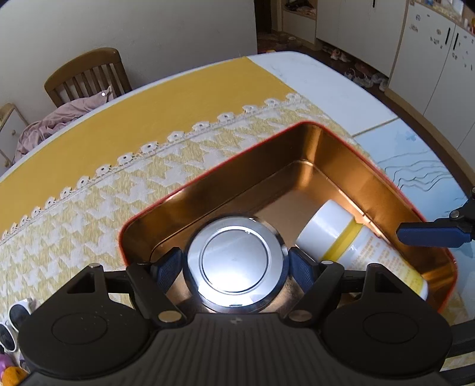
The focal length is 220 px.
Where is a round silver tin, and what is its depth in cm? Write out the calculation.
Pixel: (236, 257)
Opposite edges: (187, 264), (288, 264)
Size in the image = 288 − 187 = 101 px
Real size ≈ 6.5 cm
Depth = focal length × real size / size in the image = 220 × 6.5 / 101 = 14.2 cm
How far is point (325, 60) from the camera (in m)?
1.829
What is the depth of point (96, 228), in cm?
21.1
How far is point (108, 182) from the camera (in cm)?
24.2
